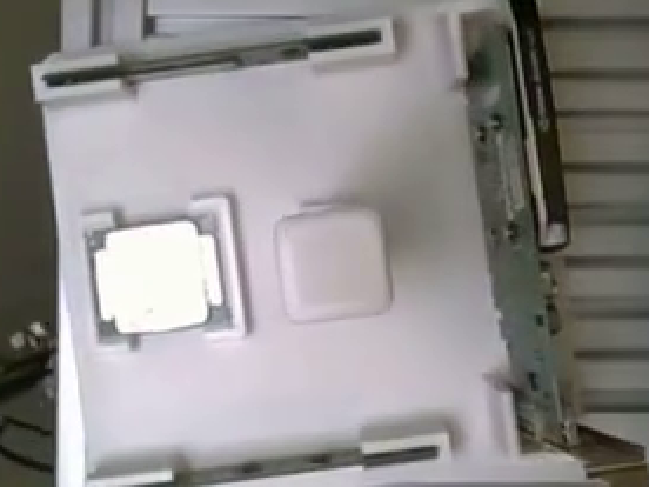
Query: hey which is further back, the ram at (x=523, y=201) or the square chip at (x=163, y=274)
Format: JSON
Result: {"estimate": "square chip"}
Query: Is it the case that the surface at (x=511, y=243) lies farther from the camera than the surface at (x=579, y=377)? Format: JSON
Result: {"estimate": false}
Query: Give me the direct distance from the white tray at (x=292, y=144) to the surface at (x=511, y=243). Measure in mm. Format: JSON
Result: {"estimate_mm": 104}
Query: Find the distance between the white tray at (x=292, y=144) and the camera. Measure in mm. Format: JSON
Result: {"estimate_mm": 387}
Query: I want to know how far the square chip at (x=163, y=274) is from the surface at (x=356, y=43). Measure in mm. Format: JSON
Result: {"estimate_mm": 120}
